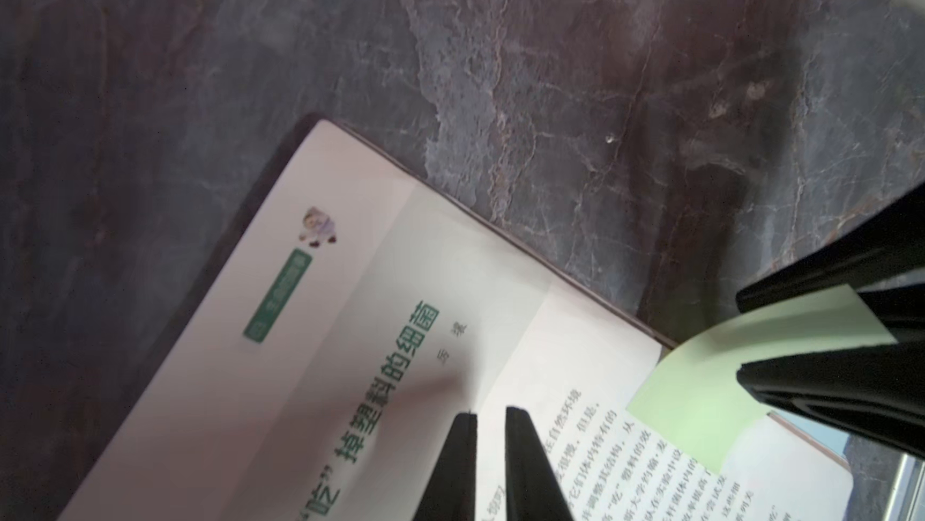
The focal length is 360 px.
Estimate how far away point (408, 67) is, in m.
0.11
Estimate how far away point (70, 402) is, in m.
0.09
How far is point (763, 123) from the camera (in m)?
0.14
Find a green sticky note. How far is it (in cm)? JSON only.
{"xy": [700, 406], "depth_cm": 13.6}
